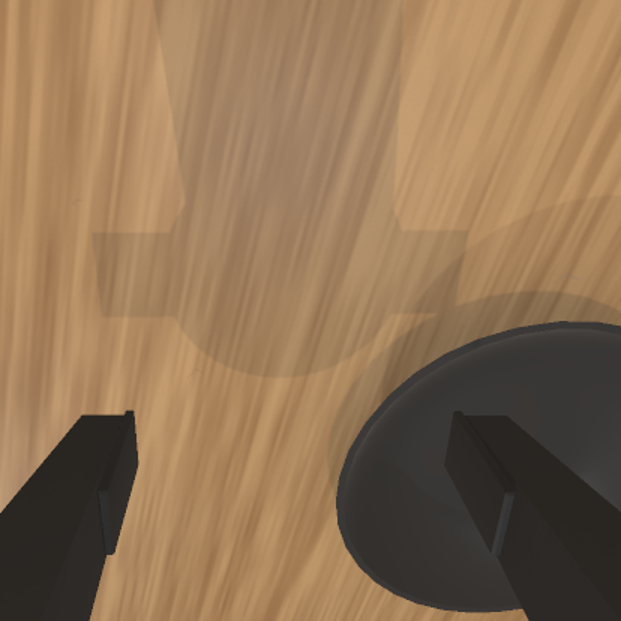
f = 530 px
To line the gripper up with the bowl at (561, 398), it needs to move 12.0 centimetres right.
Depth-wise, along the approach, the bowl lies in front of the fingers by 9.8 centimetres.
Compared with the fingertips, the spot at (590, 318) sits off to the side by 12.5 centimetres right.
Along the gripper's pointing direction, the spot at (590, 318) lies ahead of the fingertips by 10.1 centimetres.
